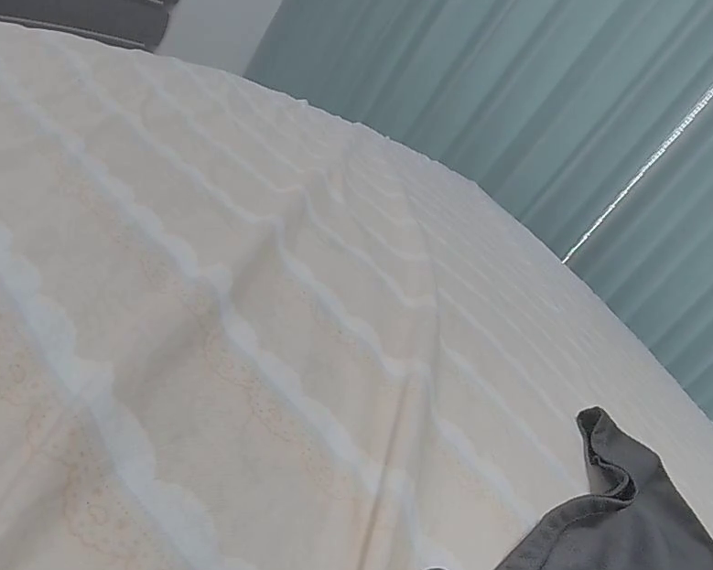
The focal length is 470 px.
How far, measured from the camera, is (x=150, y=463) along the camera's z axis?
0.121m

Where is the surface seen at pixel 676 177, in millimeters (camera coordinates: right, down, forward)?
(990, -400, 1388)

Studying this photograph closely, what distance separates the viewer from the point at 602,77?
1492mm

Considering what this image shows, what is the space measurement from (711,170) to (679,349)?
577 mm

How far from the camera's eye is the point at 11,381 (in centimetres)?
11.7

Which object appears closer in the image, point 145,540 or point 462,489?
point 145,540

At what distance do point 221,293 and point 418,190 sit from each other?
0.540m

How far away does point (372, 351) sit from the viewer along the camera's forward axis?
0.238 m

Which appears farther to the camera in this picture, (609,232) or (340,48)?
(340,48)

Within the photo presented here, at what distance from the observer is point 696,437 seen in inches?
27.53

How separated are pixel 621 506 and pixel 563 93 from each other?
1.621 metres

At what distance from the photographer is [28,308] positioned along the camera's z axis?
14.2 cm

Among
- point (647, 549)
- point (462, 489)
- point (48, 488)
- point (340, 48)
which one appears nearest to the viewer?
point (48, 488)

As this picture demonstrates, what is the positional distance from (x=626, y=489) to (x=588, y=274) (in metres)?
1.425

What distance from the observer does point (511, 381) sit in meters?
0.320

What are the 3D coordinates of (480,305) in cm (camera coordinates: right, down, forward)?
(10.7, 1.5, 41.5)

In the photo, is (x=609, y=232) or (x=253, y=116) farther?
(x=609, y=232)

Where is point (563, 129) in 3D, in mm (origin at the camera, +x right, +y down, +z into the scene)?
(676, -548, 1571)

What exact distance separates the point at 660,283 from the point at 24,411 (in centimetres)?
169.0

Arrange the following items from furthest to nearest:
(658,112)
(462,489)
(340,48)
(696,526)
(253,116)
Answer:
1. (340,48)
2. (658,112)
3. (253,116)
4. (696,526)
5. (462,489)

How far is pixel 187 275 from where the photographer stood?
0.671 feet

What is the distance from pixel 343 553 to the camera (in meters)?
0.129

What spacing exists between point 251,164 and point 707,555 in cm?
48.5
